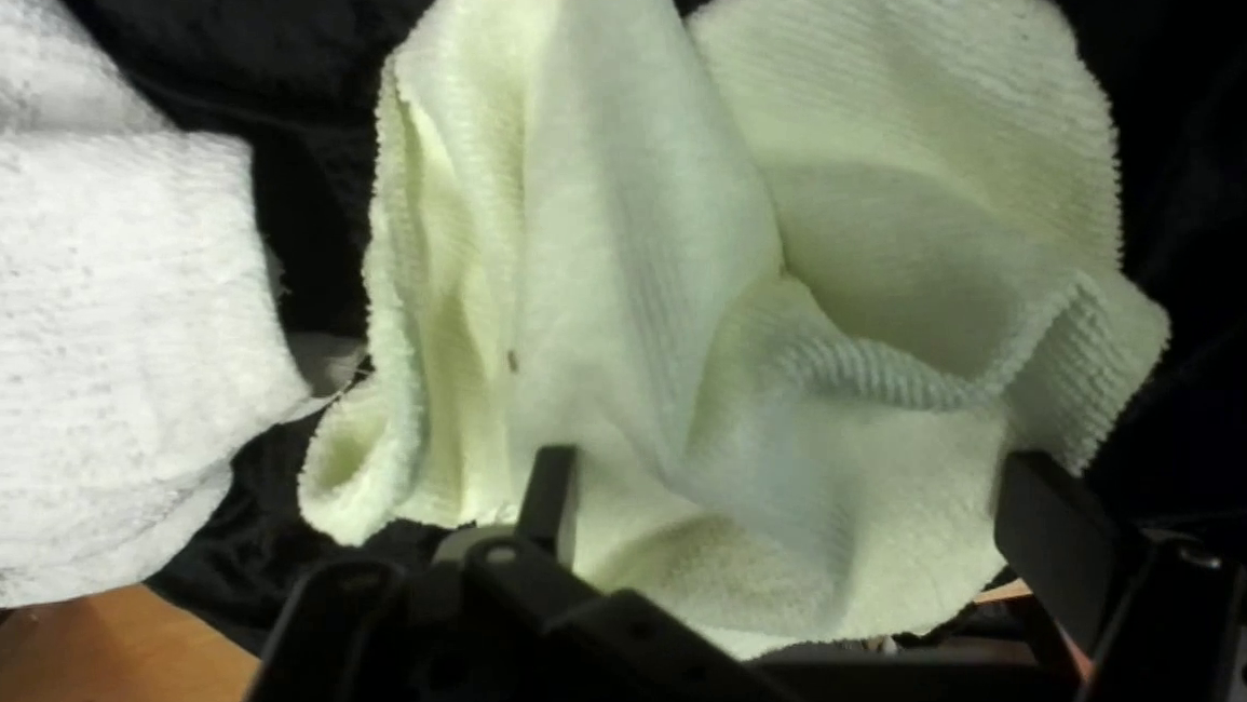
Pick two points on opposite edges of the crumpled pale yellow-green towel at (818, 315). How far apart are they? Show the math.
True span ≈ 14.7 cm
Opposite edges: (369, 315), (1165, 315)
Span in the image = 1165 − 369 = 796 px
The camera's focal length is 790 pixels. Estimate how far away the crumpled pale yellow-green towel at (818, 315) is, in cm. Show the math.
Distance = focal length × true span / span in the image = 790 × 14.7 / 796 = 14.6 cm
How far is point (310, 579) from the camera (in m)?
0.109
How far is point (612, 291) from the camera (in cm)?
14.3
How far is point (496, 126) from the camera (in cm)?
15.5
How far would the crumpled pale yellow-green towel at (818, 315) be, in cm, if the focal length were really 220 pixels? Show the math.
Distance = focal length × true span / span in the image = 220 × 14.7 / 796 = 4.1 cm
